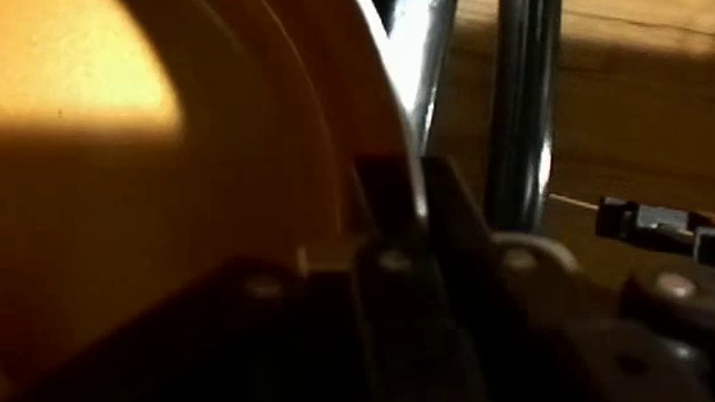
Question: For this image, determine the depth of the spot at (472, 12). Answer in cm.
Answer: 125.1 centimeters

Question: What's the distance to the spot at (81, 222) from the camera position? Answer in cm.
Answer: 20.1 centimeters

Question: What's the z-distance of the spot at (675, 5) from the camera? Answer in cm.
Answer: 125.5 centimeters

